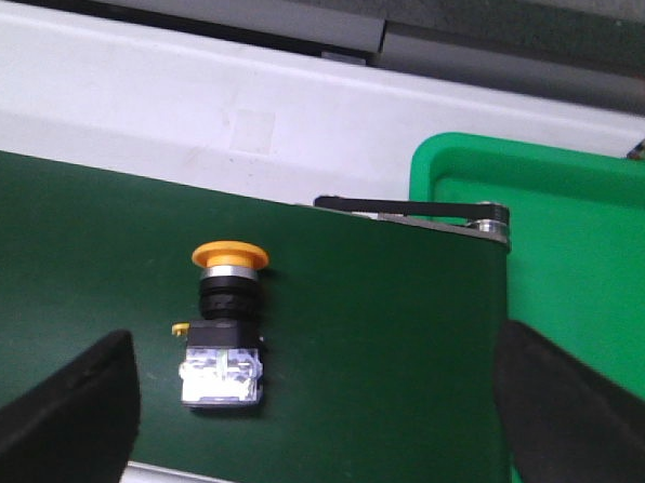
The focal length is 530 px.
fingertip approach offset of the green bin at <576, 245>: 10.2in
L/R of the green bin at <576, 245> w.r.t. gripper: right
